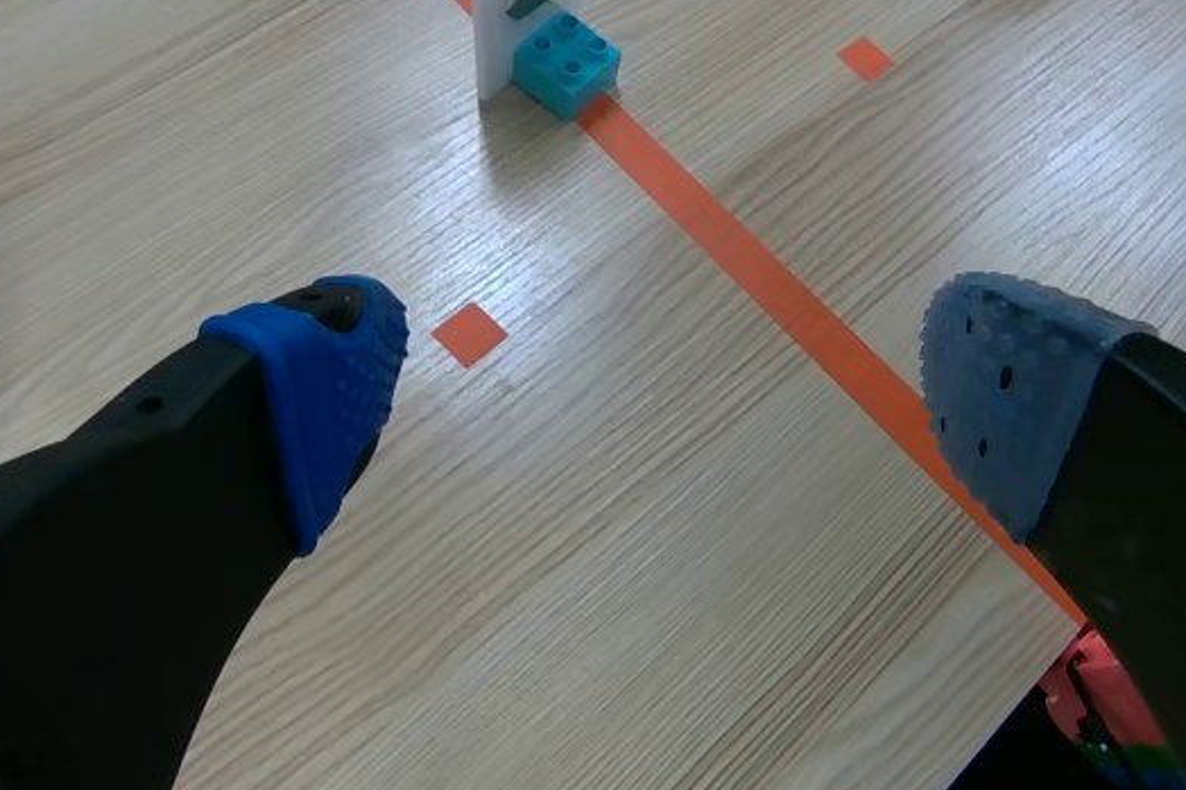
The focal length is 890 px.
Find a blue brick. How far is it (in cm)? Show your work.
Pixel: (569, 66)
Opposite edges: (528, 37), (600, 92)
Apparent size = √((600 − 528)² + (92 − 37)²) = 91 px
Real size ≈ 3.6 cm
Depth = focal length × real size ÷ apparent size = 890 × 3.6 ÷ 91 = 35.2 cm
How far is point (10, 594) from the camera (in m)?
0.065
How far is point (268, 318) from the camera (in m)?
0.100
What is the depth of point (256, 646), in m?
0.271
